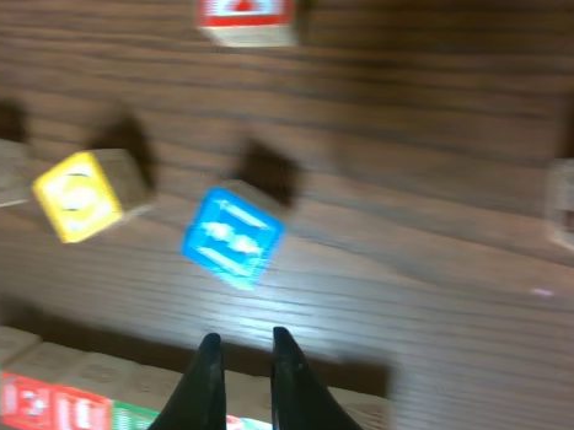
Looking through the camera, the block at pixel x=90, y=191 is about 6.3 in away.
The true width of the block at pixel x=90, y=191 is 1.7 in.
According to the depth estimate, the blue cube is 5.8 in from the camera.
